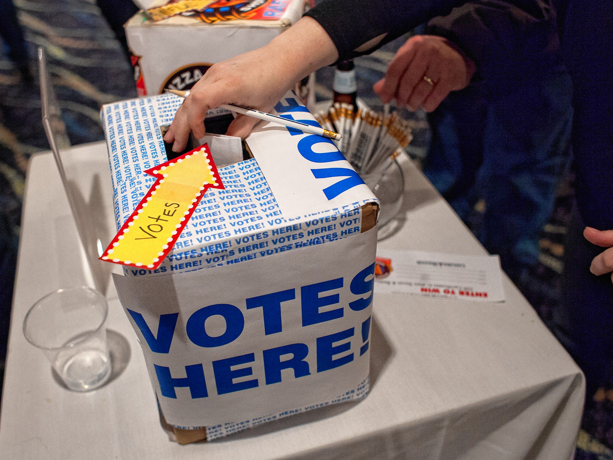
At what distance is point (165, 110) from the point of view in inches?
24.1

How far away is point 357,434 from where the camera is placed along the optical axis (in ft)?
1.89

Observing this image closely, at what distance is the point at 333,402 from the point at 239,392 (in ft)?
0.43

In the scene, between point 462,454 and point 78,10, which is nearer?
point 462,454

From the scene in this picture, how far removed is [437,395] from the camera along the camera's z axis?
0.62 m

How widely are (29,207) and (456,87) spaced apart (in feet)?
3.11

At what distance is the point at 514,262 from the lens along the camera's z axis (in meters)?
1.57

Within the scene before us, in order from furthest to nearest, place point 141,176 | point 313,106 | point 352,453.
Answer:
point 313,106
point 352,453
point 141,176

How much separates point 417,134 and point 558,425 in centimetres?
179

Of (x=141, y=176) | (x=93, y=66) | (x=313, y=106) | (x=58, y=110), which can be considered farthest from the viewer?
(x=93, y=66)

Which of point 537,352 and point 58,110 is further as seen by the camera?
point 58,110

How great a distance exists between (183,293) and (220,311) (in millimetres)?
43

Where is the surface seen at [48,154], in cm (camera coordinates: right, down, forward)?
(-62, -18, 110)

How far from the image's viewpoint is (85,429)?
59cm

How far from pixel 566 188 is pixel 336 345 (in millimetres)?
1835

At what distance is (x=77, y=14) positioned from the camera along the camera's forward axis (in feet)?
10.6

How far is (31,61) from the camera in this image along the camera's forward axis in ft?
9.14

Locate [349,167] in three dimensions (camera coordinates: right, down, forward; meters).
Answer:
(0.05, -0.07, 0.50)

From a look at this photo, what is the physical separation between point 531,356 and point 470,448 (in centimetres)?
16

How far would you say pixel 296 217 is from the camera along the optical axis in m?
0.42

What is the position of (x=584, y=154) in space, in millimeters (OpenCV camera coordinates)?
(429, -116, 707)

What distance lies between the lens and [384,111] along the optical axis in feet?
2.88
